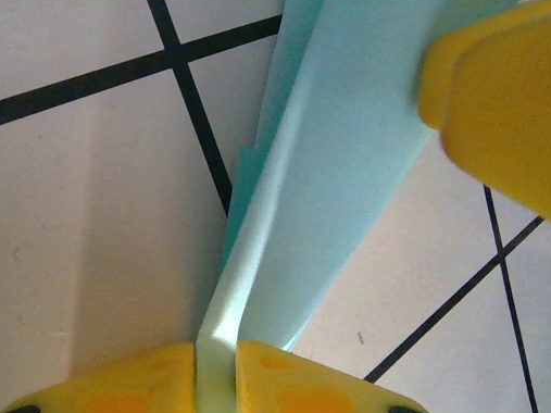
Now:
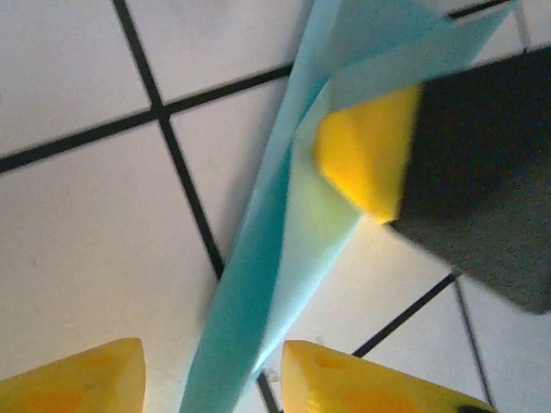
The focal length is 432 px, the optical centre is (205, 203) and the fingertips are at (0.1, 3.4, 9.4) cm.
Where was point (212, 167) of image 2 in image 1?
[238, 128]
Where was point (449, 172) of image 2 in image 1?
out of view
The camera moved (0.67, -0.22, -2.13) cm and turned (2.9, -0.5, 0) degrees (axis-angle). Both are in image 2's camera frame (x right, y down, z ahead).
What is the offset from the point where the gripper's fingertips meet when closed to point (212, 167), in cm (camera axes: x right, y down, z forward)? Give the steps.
Match in image 1: (238, 128)
Lens distortion: small
Corrected for the turn = (238, 128) rotated by (-2.9, 0.5, 0) degrees = (242, 150)
Disparity in x = 242 − 212 = 30 px
Pixels from centre = 242 − 205 = 37 px
Depth = (focal length × move right − pixels from centre × move ahead) ÷ disparity = (432 × 0.67 − 37 × (-2.13)) ÷ 30 = (289.44 − (-78.81)) ÷ 30 = 368.25 ÷ 30 = 12.3 cm
Right of the camera = (x − centre x) × depth ÷ focal length = (212 − 205) × 12.3 ÷ 432 = 0.2 cm
Down from the camera = (y − centre y) × depth ÷ focal length = (167 − 203) × 12.3 ÷ 432 = -1.0 cm
Offset = (right, down, depth) − fingertips = (0.2, -1.0, 12.3) − (0.1, 3.4, 9.4) = (0.1, -4.4, 2.9) cm
If I closed now, would that point be between the fingertips? no
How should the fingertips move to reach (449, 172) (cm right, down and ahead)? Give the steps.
Match in image 1: out of view, so can't triangulate
Depth ≈ 9.4 cm
Right of the camera = (x − centre x) × depth ÷ focal length = (449 − 205) × 9.4 ÷ 432 = 5.3 cm
Down from the camera = (y − centre y) × depth ÷ focal length = (172 − 203) × 9.4 ÷ 432 = -0.7 cm
Offset = (right, down, depth) − fingertips = (5.3, -0.7, 9.4) − (0.1, 3.4, 9.4) = (5.2, -4.1, 0.0) cm
If I closed now, would that point be between the fingertips? no
